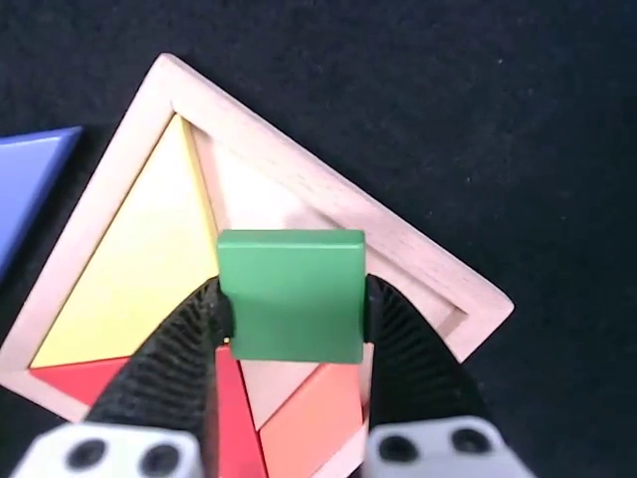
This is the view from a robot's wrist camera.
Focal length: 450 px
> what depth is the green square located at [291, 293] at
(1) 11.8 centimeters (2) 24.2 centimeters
1
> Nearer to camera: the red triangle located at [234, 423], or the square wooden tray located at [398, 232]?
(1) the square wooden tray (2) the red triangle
1
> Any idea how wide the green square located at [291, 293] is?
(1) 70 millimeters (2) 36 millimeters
2
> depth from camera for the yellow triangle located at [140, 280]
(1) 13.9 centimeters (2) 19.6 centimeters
1
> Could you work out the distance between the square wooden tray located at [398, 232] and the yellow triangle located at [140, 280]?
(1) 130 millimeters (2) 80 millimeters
2
